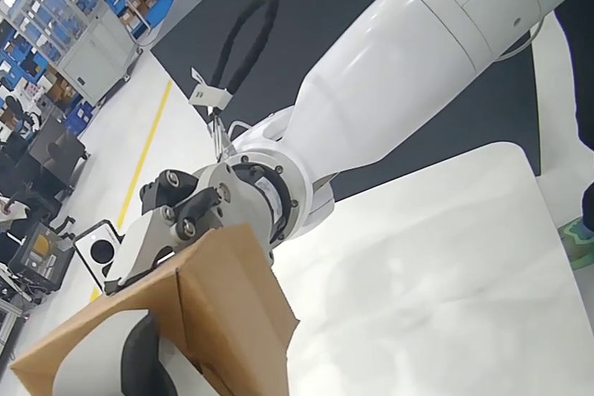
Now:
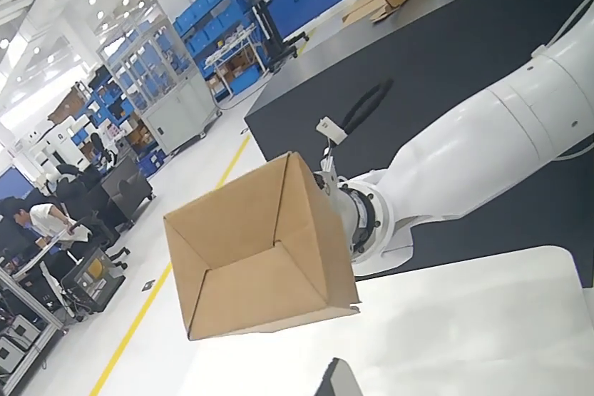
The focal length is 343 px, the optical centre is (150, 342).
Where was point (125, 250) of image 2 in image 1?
[69, 220]
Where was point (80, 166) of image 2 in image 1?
[2, 136]
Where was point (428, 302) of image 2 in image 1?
[373, 238]
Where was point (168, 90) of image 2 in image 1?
[80, 34]
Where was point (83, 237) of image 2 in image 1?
[21, 214]
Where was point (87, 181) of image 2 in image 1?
[12, 152]
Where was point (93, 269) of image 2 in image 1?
[40, 246]
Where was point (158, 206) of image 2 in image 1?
[95, 164]
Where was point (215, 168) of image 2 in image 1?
[148, 113]
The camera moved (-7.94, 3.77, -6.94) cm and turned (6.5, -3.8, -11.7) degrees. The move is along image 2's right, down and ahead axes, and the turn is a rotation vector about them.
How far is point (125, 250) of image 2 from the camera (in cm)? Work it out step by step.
In image 1: (69, 220)
Lens distortion: small
Without the rotation = (69, 220) rotated by (-6.5, 3.8, 11.7) degrees = (116, 252)
Parallax in x = 116 − 125 = -9 px, too small to triangulate
Estimated depth ≈ 384.9 cm
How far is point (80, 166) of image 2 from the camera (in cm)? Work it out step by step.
In image 1: (2, 136)
Lens distortion: too large to triangulate
Estimated depth ≈ 453.1 cm
